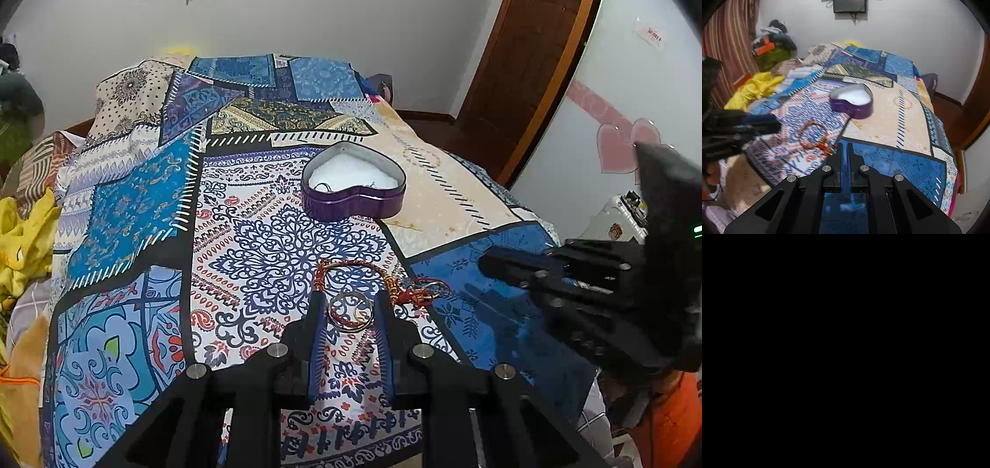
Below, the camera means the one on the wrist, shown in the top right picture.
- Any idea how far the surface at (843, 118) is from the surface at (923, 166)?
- roughly 0.176 metres
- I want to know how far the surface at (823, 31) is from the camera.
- roughly 1.159 metres
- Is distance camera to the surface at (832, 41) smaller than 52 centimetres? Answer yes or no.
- no
